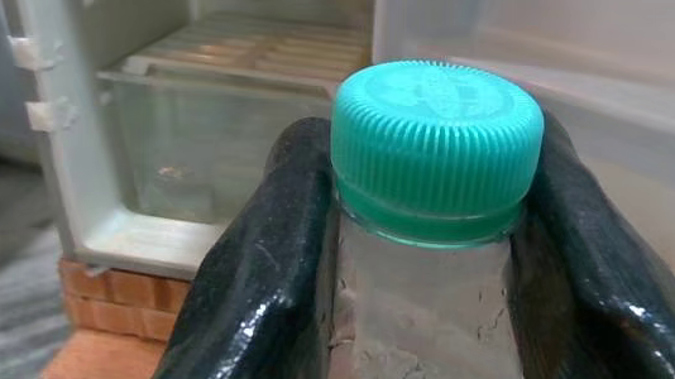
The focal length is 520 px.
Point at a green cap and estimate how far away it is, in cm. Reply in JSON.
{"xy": [436, 142], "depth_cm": 6.3}
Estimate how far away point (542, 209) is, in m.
0.07
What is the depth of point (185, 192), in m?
0.74
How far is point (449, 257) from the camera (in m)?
0.07
